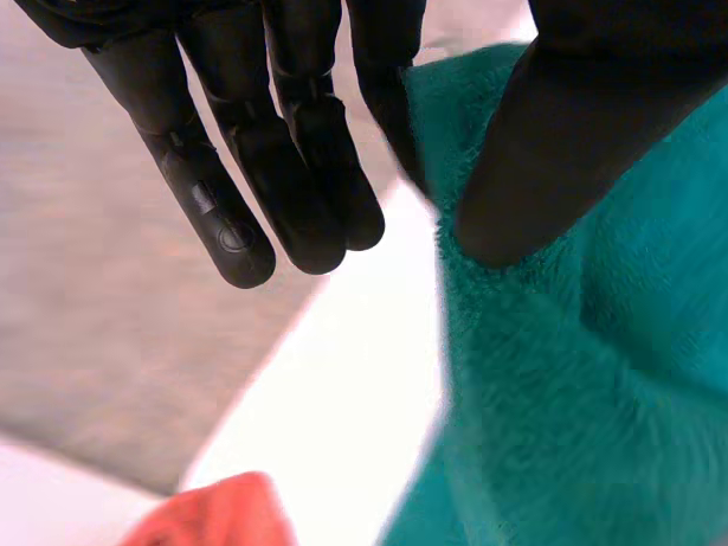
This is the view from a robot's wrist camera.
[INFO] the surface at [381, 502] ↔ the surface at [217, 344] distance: 14 in.
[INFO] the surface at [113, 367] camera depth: 23 in.
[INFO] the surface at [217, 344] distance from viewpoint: 25 in.
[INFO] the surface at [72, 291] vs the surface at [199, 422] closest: The surface at [72, 291].
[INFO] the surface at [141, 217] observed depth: 22 in.
